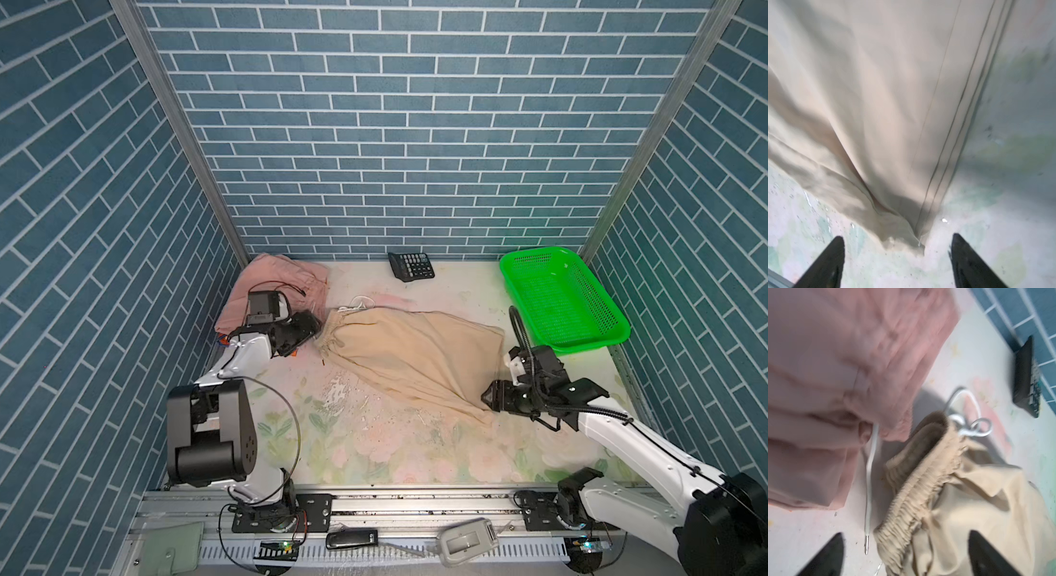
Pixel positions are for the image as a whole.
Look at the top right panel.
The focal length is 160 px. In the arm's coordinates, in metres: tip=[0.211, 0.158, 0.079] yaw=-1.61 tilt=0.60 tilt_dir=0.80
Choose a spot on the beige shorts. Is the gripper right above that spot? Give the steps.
Beige shorts: pixel (835, 100)
Where the gripper would land: (924, 202)
Gap right in the picture ~ -0.087 m
Gap up in the picture ~ 0.092 m
Picture right, in the arm's axes = (cos(yaw), sin(yaw)) = (cos(-1.61), sin(-1.61)) = (-0.039, -0.999)
Picture up, in the arm's axes = (-sin(yaw), cos(yaw)) = (0.999, -0.039)
Move = gap right * picture right + gap up * picture up = -0.087 * (-0.039, -0.999) + 0.092 * (0.999, -0.039) = (0.095, 0.083) m
New position = tip + move = (0.211, 0.158) + (0.095, 0.083) = (0.306, 0.241) m
Length of the move = sqrt(0.095**2 + 0.083**2) = 0.126 m
Lined up (within 0.02 m)? 0.126 >= 0.02, so no
